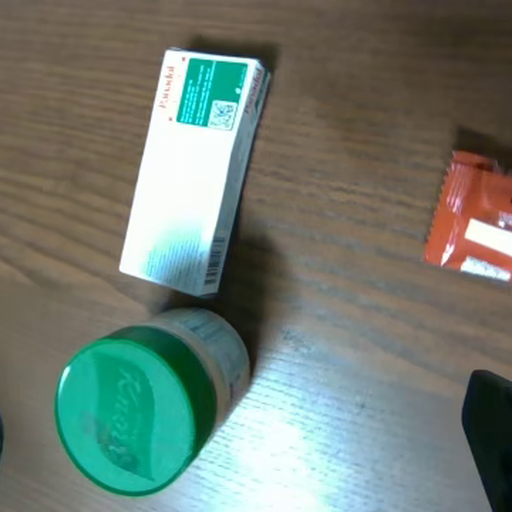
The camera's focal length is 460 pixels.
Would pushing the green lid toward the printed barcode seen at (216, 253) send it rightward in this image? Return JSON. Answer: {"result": "yes"}
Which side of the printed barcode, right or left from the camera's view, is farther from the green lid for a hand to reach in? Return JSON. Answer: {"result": "right"}
